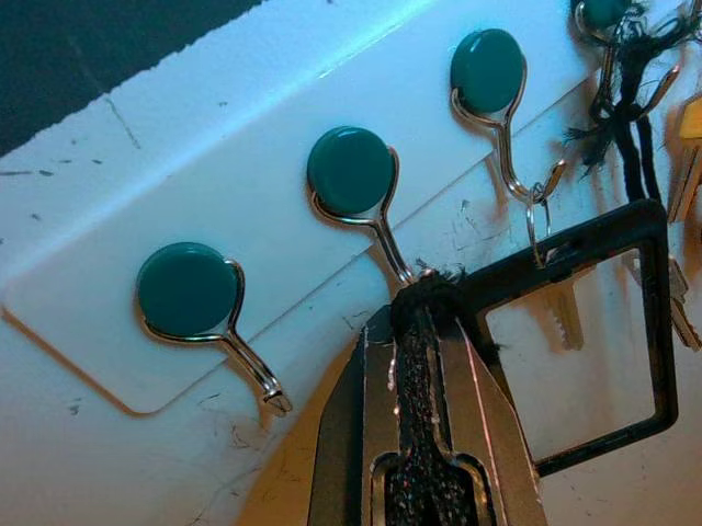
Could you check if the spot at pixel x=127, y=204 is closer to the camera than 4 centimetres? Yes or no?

No.

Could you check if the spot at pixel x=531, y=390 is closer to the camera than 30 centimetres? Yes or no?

Yes.

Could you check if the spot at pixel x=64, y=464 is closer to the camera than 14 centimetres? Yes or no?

Yes.

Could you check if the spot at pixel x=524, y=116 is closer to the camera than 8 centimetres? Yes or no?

No.

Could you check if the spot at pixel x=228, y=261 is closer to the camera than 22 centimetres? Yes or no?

Yes.

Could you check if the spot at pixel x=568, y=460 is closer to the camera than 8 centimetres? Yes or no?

No.

